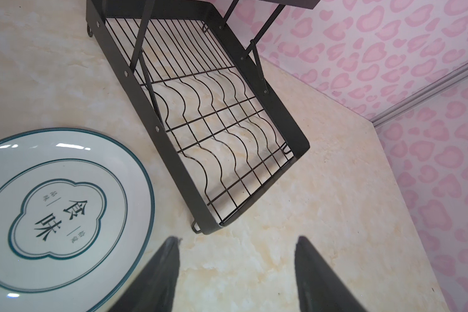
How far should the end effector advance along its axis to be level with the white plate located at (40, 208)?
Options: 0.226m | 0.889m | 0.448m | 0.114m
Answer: 0.114m
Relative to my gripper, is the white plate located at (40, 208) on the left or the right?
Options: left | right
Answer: left
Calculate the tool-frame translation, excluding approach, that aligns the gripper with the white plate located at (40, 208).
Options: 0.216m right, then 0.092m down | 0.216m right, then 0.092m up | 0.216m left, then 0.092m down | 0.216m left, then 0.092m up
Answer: 0.216m left, then 0.092m down
